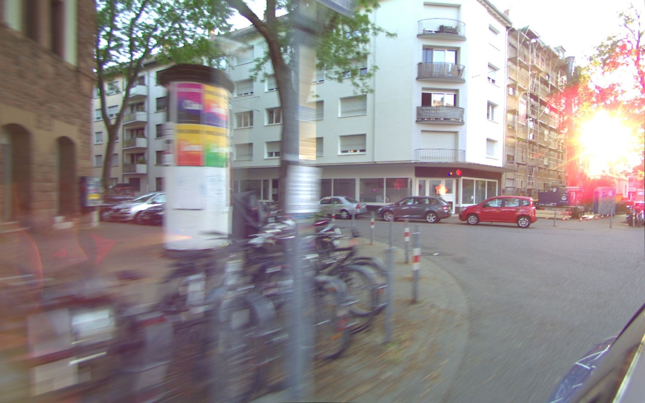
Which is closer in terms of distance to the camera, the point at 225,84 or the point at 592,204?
the point at 225,84

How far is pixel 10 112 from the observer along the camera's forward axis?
8792 millimetres

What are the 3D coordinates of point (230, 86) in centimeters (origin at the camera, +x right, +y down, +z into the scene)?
(-42, -52, 161)

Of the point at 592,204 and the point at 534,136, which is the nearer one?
the point at 592,204

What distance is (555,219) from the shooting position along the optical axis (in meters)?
20.2

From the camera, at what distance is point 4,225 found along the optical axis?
901 cm

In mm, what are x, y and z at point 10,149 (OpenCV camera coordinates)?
(-8725, -1303, 9460)

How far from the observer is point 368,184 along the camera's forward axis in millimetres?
26097

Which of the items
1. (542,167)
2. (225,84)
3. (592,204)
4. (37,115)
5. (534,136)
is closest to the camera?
(225,84)

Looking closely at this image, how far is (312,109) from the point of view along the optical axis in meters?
2.32

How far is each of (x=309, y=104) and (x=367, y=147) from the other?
2204 cm

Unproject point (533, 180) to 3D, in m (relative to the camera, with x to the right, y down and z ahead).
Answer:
(20.91, -1.59, 32.31)

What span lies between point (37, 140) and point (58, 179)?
2.13m

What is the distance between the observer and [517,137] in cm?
2893

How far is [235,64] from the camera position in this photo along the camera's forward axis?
1498 mm

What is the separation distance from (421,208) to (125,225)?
14647 millimetres

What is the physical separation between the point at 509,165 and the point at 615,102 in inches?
309

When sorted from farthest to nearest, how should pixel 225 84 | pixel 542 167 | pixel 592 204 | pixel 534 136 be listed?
pixel 542 167
pixel 534 136
pixel 592 204
pixel 225 84

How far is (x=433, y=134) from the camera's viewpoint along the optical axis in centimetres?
2258

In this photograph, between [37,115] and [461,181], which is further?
[461,181]

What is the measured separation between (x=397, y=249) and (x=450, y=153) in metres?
15.3

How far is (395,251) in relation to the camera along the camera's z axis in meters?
9.00

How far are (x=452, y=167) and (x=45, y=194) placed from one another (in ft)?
70.6
